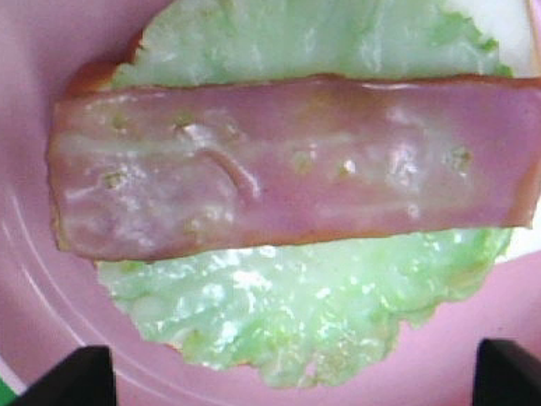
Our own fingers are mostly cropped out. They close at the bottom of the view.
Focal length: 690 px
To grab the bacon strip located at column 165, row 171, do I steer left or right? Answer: left
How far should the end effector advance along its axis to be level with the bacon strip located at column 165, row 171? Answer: 0.054 meters
